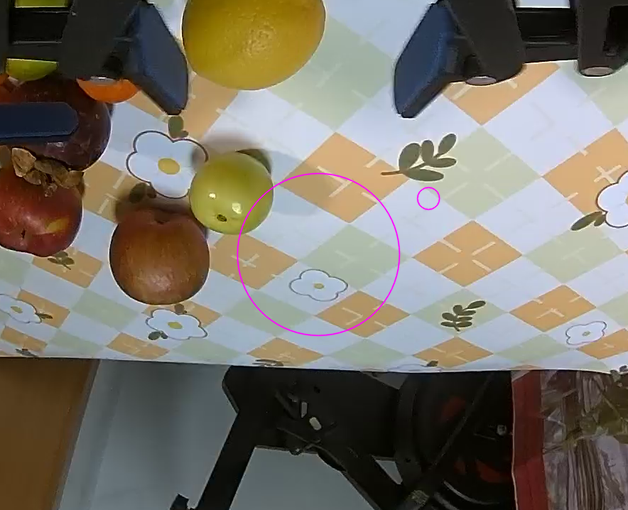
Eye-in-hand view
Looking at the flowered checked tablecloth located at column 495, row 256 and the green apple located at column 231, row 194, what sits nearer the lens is the green apple.
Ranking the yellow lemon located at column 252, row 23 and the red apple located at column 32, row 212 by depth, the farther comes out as the red apple.
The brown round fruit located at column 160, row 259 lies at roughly 307 millimetres from the camera.
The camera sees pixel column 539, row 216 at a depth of 314 millimetres.
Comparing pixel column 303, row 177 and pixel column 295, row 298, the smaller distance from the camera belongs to pixel column 303, row 177.
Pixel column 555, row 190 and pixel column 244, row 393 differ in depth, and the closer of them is pixel column 555, row 190.
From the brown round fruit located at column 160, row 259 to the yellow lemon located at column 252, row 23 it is 170 millimetres.
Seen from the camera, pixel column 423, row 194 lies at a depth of 309 millimetres.
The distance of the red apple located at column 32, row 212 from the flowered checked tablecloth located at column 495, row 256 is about 295 millimetres.
